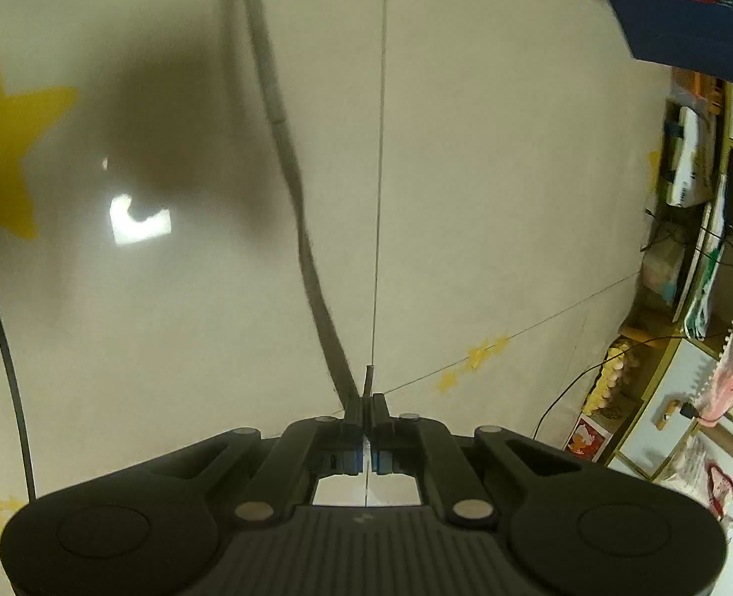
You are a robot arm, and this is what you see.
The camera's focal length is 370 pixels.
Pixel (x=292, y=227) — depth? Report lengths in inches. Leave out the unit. 12.1
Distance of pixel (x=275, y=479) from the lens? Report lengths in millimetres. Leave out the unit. 65
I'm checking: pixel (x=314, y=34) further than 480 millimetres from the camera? No.
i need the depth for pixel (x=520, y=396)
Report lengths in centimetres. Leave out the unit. 73.0
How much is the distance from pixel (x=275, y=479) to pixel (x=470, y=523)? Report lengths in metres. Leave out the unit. 0.037
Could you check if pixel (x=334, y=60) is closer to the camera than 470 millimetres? Yes.
